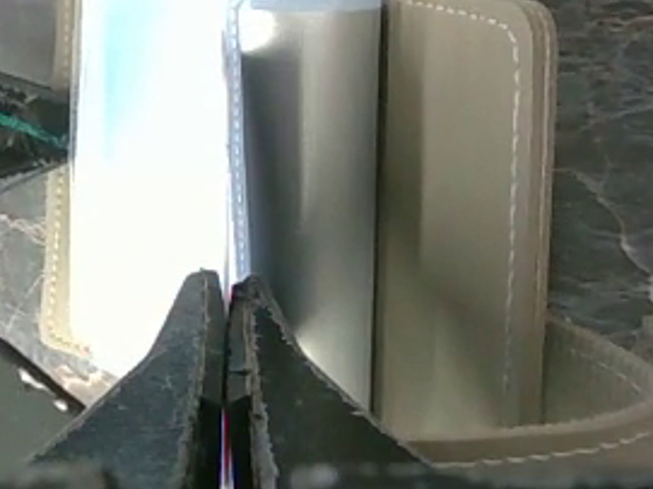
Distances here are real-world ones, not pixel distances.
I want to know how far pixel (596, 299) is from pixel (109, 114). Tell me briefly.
10.8 centimeters or so.

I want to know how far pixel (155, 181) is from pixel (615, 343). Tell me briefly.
9.5 centimeters or so.

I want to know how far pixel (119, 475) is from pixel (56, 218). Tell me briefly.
17.9 centimeters or so.

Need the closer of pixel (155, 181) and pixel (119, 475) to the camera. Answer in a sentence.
Pixel (119, 475) is nearer.

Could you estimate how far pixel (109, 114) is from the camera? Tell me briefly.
Estimated at 20.3 centimeters.

